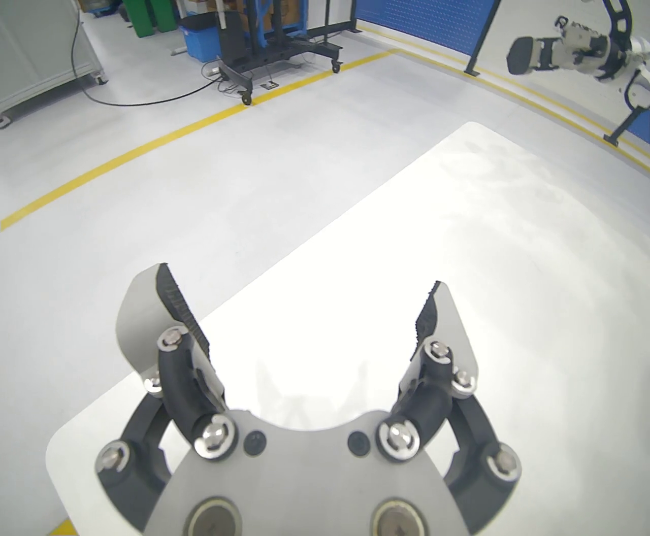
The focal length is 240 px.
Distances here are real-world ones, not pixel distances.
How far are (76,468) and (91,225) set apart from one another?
129.9 centimetres

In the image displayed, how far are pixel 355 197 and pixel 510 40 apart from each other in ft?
7.751

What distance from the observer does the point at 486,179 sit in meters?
0.487

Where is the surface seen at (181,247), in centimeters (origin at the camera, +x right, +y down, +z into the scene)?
(-58.4, -10.9, 108.9)

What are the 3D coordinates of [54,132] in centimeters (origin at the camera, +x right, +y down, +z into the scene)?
(-178.8, -97.4, 152.7)

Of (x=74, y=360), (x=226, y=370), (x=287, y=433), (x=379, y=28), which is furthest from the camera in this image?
(x=379, y=28)

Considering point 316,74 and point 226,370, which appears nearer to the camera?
point 226,370

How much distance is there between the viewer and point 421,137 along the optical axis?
163.8cm

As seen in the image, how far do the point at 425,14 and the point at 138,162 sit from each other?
3.071 meters

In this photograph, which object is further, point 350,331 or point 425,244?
point 425,244

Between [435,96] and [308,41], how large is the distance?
119.8 centimetres

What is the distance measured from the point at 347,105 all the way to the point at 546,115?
1820 mm

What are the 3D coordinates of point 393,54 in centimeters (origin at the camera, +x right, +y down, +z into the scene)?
(88.1, -231.8, 245.8)

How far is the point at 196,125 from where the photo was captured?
5.266 ft

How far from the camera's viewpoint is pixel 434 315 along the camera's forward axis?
0.104m

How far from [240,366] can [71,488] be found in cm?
20.5

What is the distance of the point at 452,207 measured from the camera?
43.8 cm

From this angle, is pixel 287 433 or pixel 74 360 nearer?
pixel 287 433

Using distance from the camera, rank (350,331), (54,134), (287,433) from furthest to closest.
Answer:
(54,134) > (350,331) > (287,433)

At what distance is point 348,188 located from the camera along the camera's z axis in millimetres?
1345

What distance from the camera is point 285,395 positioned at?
0.261m

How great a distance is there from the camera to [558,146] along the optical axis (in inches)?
67.31

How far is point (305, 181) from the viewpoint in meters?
1.356
